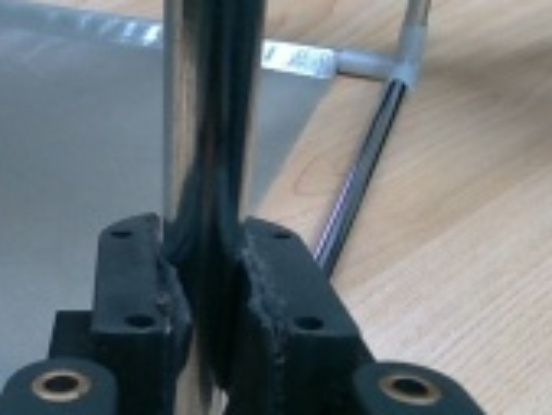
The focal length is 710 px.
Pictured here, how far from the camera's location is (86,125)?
29.6 centimetres

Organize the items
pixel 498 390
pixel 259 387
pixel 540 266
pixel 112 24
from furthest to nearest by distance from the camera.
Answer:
pixel 112 24
pixel 540 266
pixel 498 390
pixel 259 387

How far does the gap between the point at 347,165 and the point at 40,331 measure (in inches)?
5.51

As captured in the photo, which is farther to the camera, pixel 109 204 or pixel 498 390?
pixel 109 204

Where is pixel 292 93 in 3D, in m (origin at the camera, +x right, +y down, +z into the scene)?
(0.006, -0.052, 0.334)

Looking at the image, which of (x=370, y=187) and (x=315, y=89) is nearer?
(x=370, y=187)

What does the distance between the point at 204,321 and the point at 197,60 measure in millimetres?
35

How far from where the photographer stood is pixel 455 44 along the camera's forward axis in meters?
0.39

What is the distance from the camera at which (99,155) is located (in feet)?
0.91

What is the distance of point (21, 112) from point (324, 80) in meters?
0.14

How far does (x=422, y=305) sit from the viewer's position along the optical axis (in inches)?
8.83

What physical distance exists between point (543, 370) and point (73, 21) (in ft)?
0.97

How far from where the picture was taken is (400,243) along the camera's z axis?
0.816 ft

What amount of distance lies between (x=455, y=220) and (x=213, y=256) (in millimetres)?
184

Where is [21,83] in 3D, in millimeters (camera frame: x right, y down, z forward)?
(-121, -60, 324)

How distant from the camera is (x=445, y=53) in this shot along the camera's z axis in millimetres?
381

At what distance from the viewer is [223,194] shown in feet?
0.29

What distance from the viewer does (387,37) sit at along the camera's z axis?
1.296 feet

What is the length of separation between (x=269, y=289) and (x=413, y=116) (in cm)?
24.8

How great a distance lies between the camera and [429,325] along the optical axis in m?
0.22

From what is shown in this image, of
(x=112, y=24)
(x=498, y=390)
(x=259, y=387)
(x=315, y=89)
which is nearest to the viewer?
(x=259, y=387)

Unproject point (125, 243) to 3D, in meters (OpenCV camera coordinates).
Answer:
(-0.021, 0.005, 0.098)

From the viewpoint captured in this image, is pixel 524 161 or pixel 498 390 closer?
pixel 498 390
